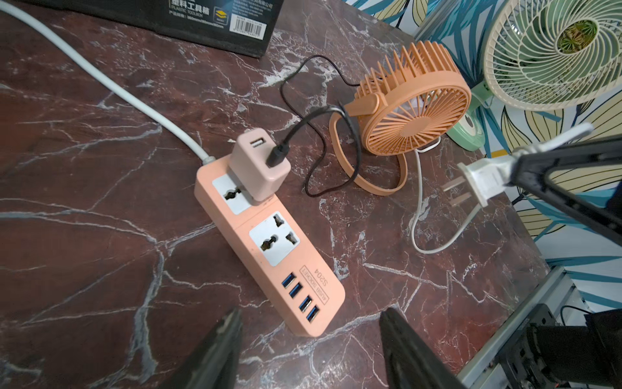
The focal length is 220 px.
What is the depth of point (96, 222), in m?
0.158
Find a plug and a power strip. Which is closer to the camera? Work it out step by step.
Plug: pixel (262, 179), depth: about 15.5 cm
Power strip: pixel (286, 265), depth: about 17.9 cm
Comparison: 15.5 < 17.9
Answer: plug
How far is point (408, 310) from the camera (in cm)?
25.8
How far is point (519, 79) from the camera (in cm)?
42.4
